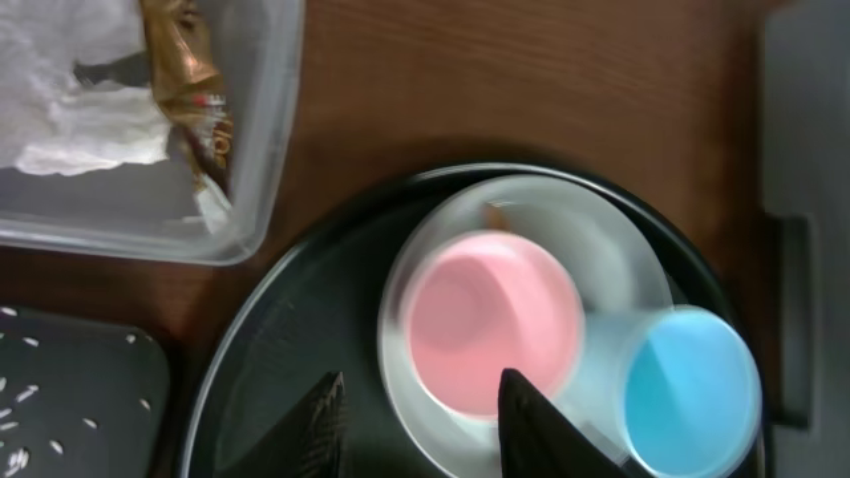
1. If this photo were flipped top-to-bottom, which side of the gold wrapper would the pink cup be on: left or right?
Right
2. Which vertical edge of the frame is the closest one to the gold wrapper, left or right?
Left
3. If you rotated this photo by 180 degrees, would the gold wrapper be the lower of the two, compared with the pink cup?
Yes
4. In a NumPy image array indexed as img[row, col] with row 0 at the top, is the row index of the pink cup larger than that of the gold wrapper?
Yes
